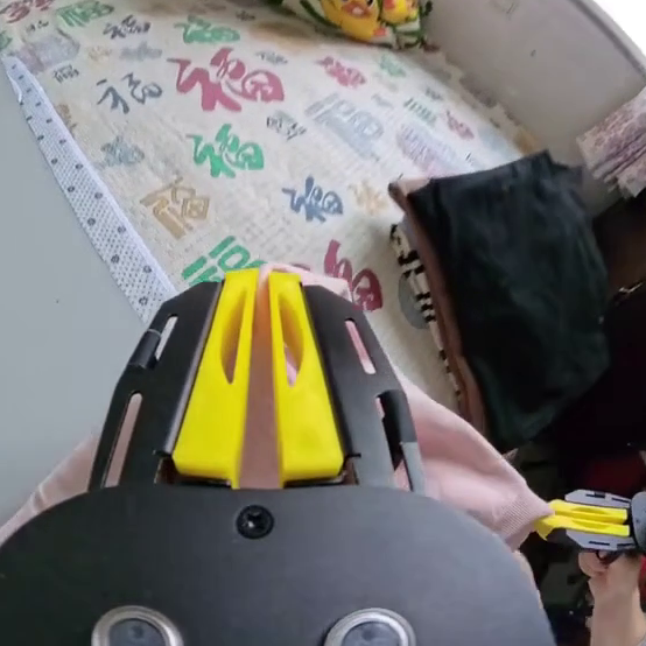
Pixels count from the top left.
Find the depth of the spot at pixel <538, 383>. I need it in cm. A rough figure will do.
45 cm

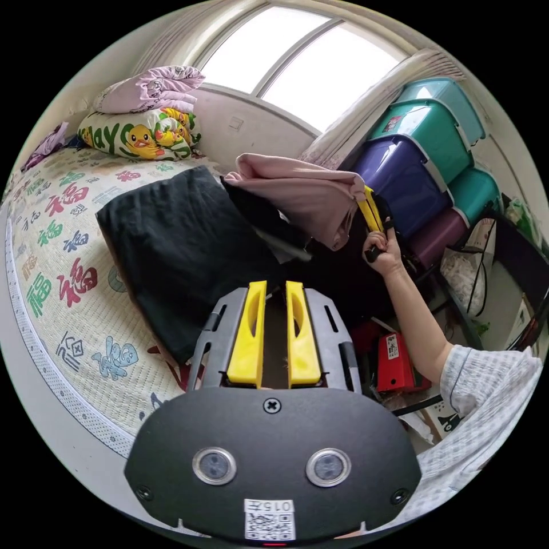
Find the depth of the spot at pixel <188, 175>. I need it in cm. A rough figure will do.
37 cm

